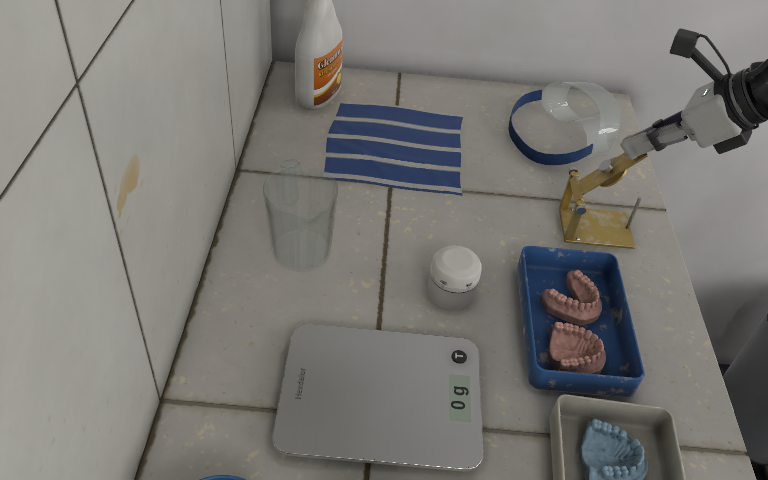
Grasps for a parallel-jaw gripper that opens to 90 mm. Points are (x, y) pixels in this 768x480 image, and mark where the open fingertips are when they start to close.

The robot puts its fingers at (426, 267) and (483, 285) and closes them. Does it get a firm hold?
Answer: Yes

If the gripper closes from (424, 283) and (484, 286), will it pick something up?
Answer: Yes

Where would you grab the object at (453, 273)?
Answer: [[422, 271], [486, 285]]

